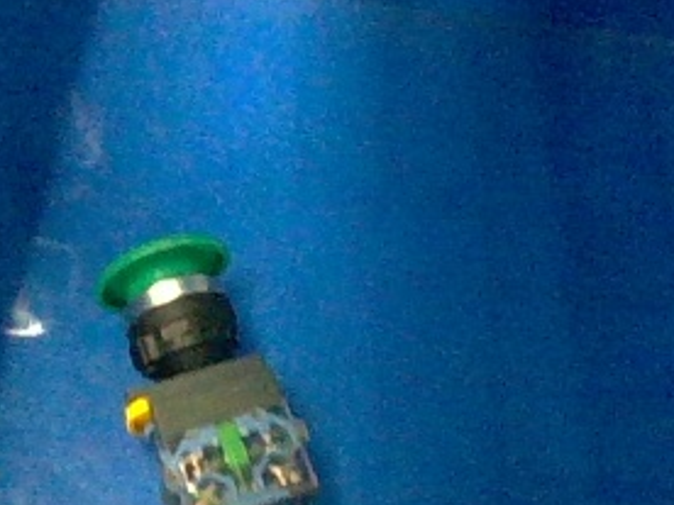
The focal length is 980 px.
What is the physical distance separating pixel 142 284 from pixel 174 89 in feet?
0.35

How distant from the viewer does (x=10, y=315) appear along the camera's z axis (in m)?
0.28

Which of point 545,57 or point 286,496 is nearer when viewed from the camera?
point 286,496

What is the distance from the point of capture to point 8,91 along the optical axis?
0.32m

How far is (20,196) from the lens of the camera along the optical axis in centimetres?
30.4

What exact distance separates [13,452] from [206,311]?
0.221ft

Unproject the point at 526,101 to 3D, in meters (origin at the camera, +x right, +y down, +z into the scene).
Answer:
(0.069, -0.055, 0.358)

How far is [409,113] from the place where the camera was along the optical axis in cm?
34.7

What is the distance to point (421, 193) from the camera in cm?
33.0

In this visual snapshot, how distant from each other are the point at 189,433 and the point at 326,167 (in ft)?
0.40

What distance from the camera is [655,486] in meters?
0.28

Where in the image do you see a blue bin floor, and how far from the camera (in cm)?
(531, 484), 27.9 cm

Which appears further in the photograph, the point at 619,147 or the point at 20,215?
the point at 619,147

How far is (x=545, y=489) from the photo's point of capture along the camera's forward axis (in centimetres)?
27.9

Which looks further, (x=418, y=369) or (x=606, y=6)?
(x=606, y=6)

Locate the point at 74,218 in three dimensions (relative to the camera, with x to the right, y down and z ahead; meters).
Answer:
(-0.082, -0.011, 0.302)

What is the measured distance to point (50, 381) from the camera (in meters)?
0.27

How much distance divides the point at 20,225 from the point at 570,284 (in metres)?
0.17
